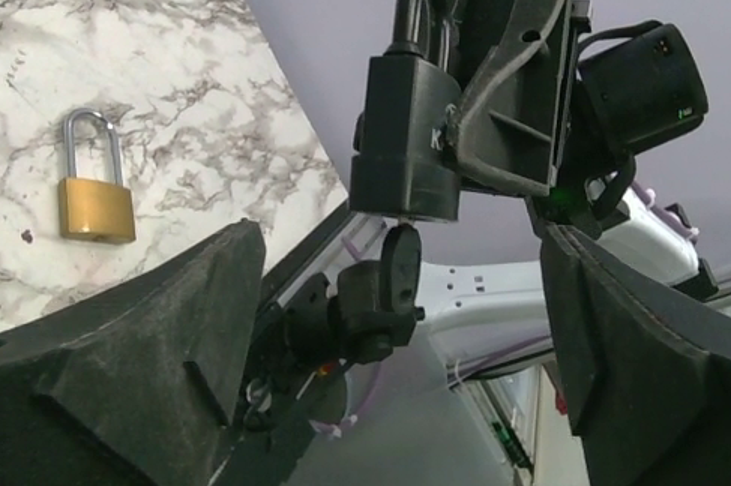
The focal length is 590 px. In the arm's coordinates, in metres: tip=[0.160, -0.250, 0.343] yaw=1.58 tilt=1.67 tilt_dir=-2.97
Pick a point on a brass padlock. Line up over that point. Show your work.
Brass padlock: at (95, 207)
Where the gripper would land: left of the picture
Offset right in the picture ≈ 0.041 m
Offset up in the picture ≈ 0.220 m
Picture right, in the arm's axes = (cos(yaw), sin(yaw)) = (cos(1.58), sin(1.58)) = (-0.009, 1.000)
Picture up, in the arm's axes = (-sin(yaw), cos(yaw)) = (-1.000, -0.009)
Move = offset right × picture right + offset up × picture up = 0.041 × (-0.009, 1.000) + 0.220 × (-1.000, -0.009) = (-0.220, 0.039) m
Target = tip + move = (0.160, -0.250) + (-0.220, 0.039) = (-0.060, -0.211) m
Distance to move = √((-0.220)² + 0.039²) = 0.223 m
Lined up to begin with (within 0.02 m)? 0.223 ≥ 0.02, so no
